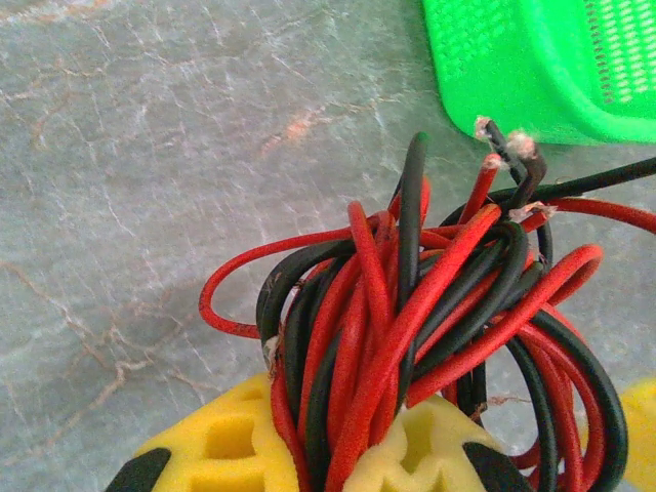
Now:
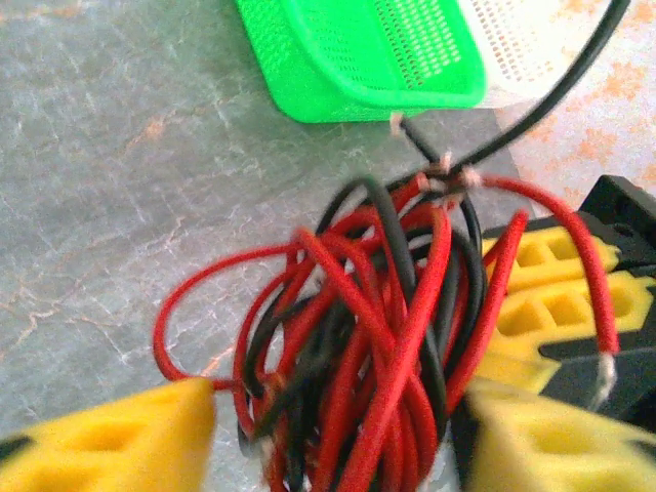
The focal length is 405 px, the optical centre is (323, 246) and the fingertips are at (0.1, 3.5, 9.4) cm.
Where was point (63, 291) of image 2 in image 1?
[160, 336]
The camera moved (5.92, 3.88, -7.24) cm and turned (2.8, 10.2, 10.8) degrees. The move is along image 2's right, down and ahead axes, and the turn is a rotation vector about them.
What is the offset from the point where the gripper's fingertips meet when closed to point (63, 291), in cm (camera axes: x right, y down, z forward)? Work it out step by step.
Same point in image 1: (160, 336)
Lens distortion: small
With the camera's turn undone = (160, 336) rotated by (-2.8, -10.2, -10.8) degrees = (91, 406)
Shift in y = 406 - 291 = 115 px
Pixels from centre = 406 - 246 = 160 px
Depth = (focal length * move down - pixels from centre * move ahead) / shift = (405 * 3.88 - 160 * (-7.24)) / 115 = (1571.4 - (-1158.4)) / 115 = 2729.8 / 115 = 23.7 cm
Right of the camera ~ -15.4 cm
Down from the camera ~ 2.6 cm
From the fingertips = (right, down, depth) - fingertips = (-15.4, 2.6, 23.7) - (0.1, 3.5, 9.4) = (-15.5, -0.9, 14.3) cm
Would closing now pinch that exact spot? no
